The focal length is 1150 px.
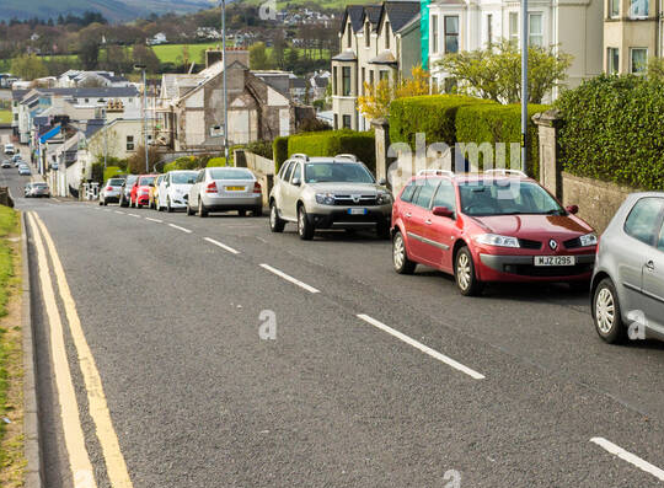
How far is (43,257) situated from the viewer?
22473mm

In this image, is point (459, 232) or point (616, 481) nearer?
point (616, 481)

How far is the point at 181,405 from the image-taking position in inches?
389

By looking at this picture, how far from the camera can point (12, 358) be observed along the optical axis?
11.8 metres

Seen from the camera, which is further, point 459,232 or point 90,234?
point 90,234

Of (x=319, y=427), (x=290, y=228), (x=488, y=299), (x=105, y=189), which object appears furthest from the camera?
(x=105, y=189)

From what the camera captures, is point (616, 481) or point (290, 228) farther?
point (290, 228)

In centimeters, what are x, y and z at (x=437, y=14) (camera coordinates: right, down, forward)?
(548, -1194, 5933)

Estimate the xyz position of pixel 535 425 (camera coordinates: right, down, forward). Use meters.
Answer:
(1.57, 1.40, 8.78)

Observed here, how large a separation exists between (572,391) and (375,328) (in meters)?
3.63

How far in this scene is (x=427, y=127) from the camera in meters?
32.3

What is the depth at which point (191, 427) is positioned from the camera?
915cm

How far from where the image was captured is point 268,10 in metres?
64.1

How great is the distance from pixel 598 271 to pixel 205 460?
5754mm

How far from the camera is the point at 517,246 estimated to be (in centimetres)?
1527

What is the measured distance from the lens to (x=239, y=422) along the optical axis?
30.3ft

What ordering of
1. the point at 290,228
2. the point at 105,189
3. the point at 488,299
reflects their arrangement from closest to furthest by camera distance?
the point at 488,299, the point at 290,228, the point at 105,189

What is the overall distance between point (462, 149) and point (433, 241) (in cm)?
1338

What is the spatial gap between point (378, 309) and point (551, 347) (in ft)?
10.3

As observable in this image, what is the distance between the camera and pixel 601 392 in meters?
9.82

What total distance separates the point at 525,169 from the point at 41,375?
50.4ft

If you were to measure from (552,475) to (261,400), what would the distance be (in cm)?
317

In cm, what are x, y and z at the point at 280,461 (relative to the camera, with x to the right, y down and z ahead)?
(-34, 150, 806)
